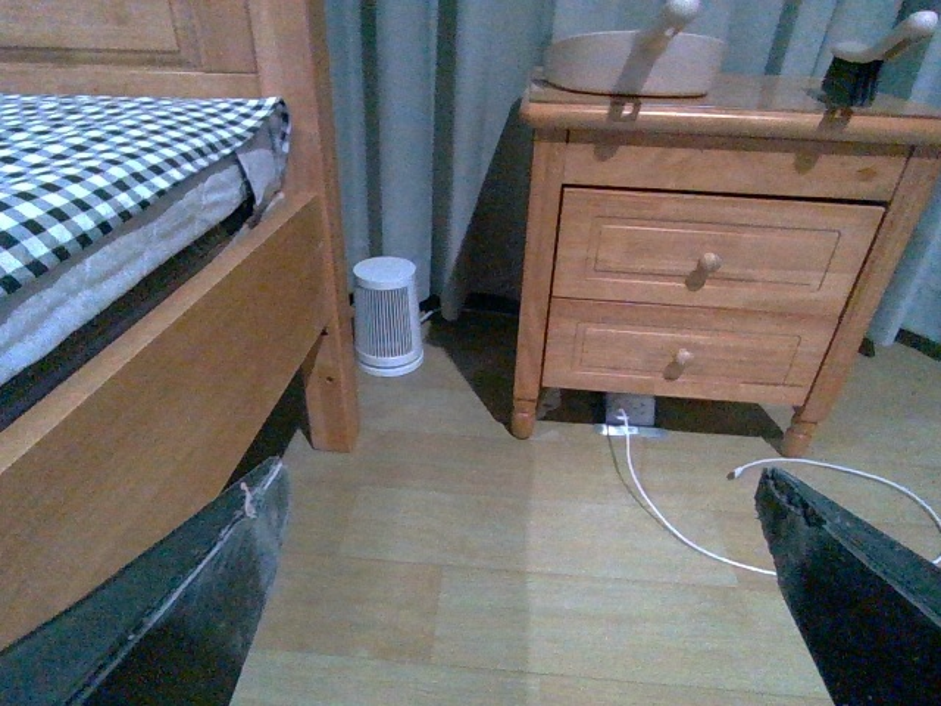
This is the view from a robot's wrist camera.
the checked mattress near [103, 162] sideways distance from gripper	Left 25cm
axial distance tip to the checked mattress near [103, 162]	32cm
